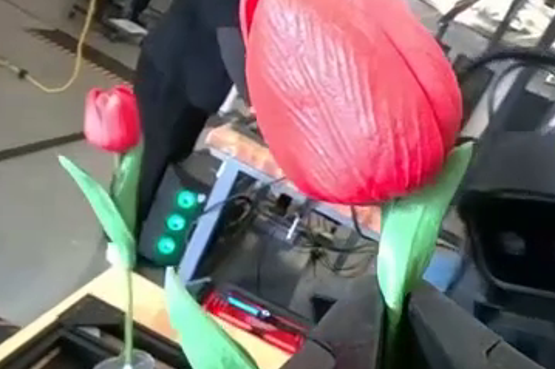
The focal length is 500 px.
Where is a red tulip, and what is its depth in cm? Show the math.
Location: (347, 74)
Endpoints: (260, 129), (429, 32)
Apparent size = sqrt((429 - 260)**2 + (129 - 32)**2) = 195 px
True size ~ 3.8 cm
Distance from the camera = focal length * true size / apparent size = 500 * 3.8 / 195 = 9.7 cm
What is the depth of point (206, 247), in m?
1.780
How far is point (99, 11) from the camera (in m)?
5.189
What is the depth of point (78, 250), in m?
2.132
